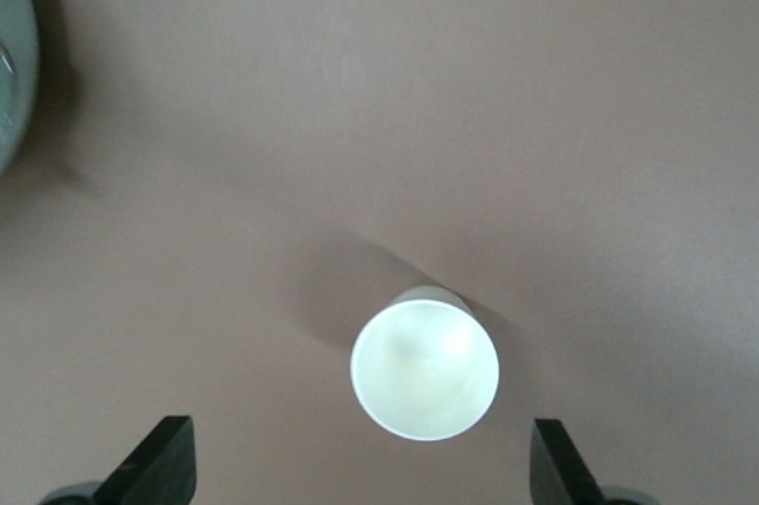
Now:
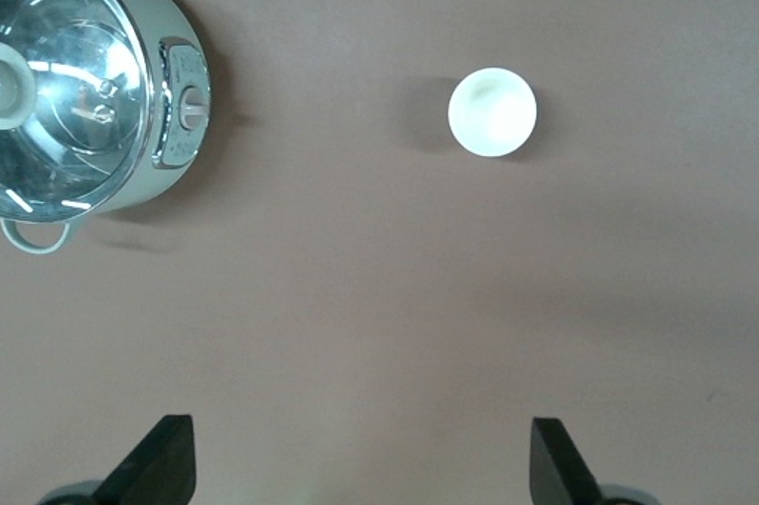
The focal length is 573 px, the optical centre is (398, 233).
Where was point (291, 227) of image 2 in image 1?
[81, 355]
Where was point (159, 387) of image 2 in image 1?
out of view
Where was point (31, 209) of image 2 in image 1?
out of view
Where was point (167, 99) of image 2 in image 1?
out of view
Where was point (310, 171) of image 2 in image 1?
[140, 291]
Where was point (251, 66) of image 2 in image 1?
[112, 106]
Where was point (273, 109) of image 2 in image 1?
[120, 181]
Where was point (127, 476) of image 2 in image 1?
on the gripper
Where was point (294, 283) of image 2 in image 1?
[55, 431]
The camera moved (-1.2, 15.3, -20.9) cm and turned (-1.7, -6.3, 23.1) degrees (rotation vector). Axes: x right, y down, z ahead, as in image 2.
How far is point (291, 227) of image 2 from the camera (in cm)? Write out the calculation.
In image 1: (81, 355)
Lens distortion: small
Corrected for the turn = (81, 355) rotated by (1.7, 6.3, -23.1) degrees = (224, 429)
Parallax in y = 429 - 227 = 202 px
Pixels from centre = 429 - 233 = 196 px
Depth = (focal length * move down - pixels from centre * move ahead) / parallax = (573 * 15.3 - 196 * (-20.9)) / 202 = (8766.9 - (-4096.4)) / 202 = 12863.3 / 202 = 63.7 cm
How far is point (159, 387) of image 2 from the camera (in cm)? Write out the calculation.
In image 1: out of view, so can't triangulate
Depth by eye: about 69.4 cm
